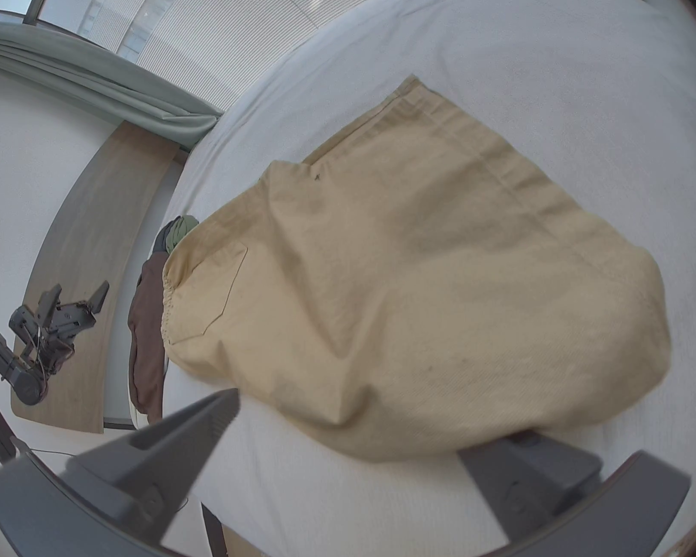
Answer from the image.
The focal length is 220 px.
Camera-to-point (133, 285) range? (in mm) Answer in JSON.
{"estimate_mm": 679}

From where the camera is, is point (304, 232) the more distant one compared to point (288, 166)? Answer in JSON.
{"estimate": false}

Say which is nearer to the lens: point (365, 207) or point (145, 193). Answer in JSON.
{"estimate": "point (365, 207)"}

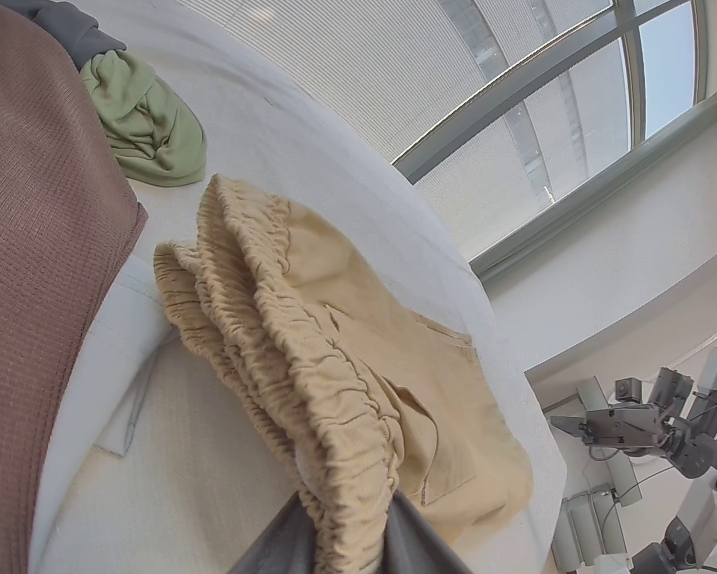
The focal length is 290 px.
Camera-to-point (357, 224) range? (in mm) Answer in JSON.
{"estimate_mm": 418}

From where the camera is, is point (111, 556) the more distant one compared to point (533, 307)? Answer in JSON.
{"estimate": false}

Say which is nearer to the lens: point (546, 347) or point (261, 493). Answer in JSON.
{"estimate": "point (261, 493)"}

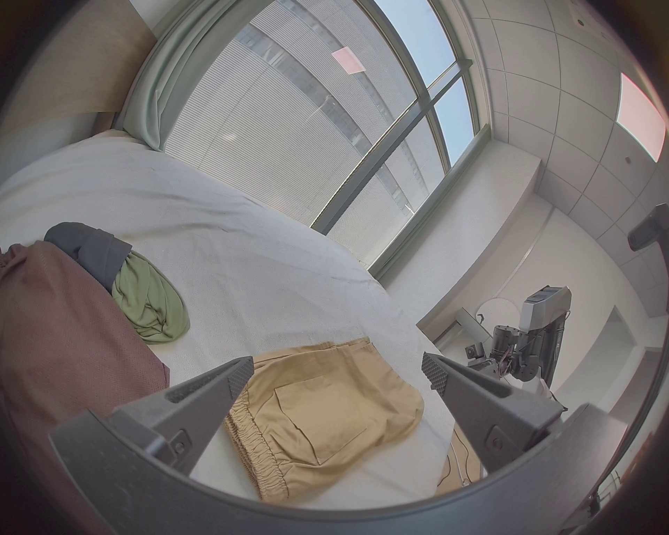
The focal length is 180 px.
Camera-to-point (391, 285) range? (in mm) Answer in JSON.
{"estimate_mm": 2202}

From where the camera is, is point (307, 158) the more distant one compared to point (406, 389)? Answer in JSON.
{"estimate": true}

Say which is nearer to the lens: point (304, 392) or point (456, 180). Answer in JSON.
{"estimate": "point (304, 392)"}

